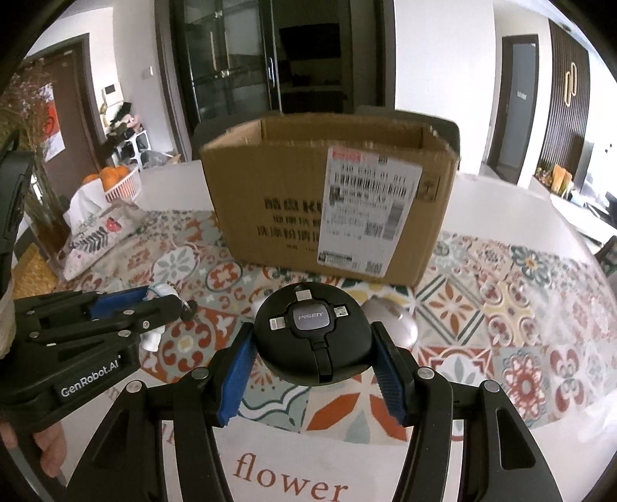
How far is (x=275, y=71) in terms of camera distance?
1092mm

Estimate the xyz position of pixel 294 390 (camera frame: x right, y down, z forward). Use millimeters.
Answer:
(-15, 107, 184)

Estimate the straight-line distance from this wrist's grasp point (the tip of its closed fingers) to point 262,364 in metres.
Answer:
0.102

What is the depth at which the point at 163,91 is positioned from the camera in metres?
1.135

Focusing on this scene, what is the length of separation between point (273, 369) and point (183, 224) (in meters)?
0.371

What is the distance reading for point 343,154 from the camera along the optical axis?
0.163 m

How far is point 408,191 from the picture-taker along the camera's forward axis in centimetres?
17.0

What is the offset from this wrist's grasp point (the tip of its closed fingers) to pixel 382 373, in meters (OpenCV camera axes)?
(0.028, 0.008, -0.040)

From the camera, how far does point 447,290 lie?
248 millimetres

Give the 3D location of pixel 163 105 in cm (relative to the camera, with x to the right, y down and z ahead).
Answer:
(-111.6, -120.8, 122.4)

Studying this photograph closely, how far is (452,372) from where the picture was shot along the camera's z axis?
17.9cm

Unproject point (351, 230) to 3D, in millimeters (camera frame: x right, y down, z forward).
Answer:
(36, -33, 214)

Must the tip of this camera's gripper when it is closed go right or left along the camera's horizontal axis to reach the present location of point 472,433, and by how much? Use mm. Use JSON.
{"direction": "right", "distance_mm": 52}

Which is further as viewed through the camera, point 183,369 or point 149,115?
point 149,115

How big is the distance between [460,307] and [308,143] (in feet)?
0.754

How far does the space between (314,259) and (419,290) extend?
0.124m

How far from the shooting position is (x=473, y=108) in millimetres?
892

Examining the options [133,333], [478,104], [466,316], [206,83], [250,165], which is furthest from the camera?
[206,83]

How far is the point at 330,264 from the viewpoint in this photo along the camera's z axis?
25.3cm

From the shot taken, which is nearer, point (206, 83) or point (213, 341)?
point (213, 341)

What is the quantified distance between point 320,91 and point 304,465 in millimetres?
2963

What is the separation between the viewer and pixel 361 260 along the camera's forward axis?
23.6cm

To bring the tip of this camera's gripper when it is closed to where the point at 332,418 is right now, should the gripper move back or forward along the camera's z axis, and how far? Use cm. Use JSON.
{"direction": "forward", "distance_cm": 3.6}

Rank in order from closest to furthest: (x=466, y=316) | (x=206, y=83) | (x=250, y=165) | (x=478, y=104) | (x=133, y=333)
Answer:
(x=133, y=333)
(x=250, y=165)
(x=466, y=316)
(x=478, y=104)
(x=206, y=83)

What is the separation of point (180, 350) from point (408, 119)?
2.654 ft

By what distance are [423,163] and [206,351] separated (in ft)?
0.838

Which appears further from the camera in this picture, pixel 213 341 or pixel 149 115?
pixel 149 115
